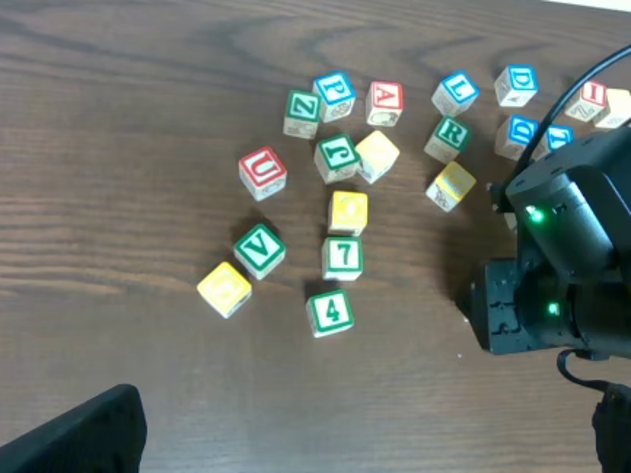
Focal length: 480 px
[request] From where the camera sits, does the surface at [236, 438] lie nearer than the surface at [599, 90]?
[reply] Yes
[request] Give the depth of the surface at [249, 112] relative to the camera. [centimetres] A rough figure will do. Just the number.
[reply] 46
[request] distance from camera to the surface at [277, 171], in centimetres? A rough figure will do. Just the number.
[reply] 41
[request] Let me know the depth of the surface at [353, 162]. [centimetres] A rough figure will do. Just the number.
[reply] 42
[request] Depth to the surface at [155, 114], please. [centimetres] A rough figure will do. Just the number.
[reply] 44
[request] How far is the surface at [162, 53] from where the picture was taken, in centimetres? A rough figure will do. Just the number.
[reply] 47
